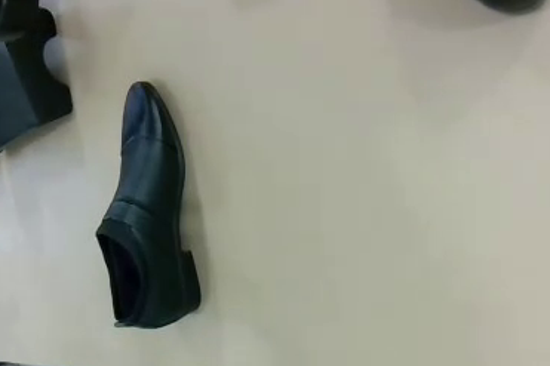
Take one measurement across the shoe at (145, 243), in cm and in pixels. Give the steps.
Real size ≈ 26.6 cm
Edges: (127, 92), (156, 326)
Size in the image = √((156 − 127)² + (326 − 92)²) = 236 px
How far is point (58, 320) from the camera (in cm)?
84.8
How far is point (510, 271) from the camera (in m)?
0.378
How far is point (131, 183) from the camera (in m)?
0.559
